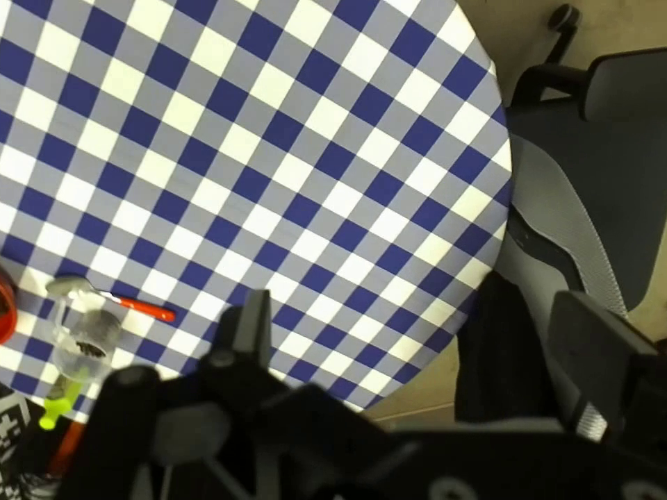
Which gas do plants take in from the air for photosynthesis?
Carbon dioxide

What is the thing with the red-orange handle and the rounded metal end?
It is a spoon.

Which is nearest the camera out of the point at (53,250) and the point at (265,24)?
The point at (265,24), by the look of it.

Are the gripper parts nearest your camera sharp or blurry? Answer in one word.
Blurry

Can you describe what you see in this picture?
I see a round table with a blue and white checked covering, a few small items including a spoon and a clear cup at its left side, an office-style chair to the right, and dark gripper parts in the foreground.

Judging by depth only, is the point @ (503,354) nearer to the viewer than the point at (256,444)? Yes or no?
no

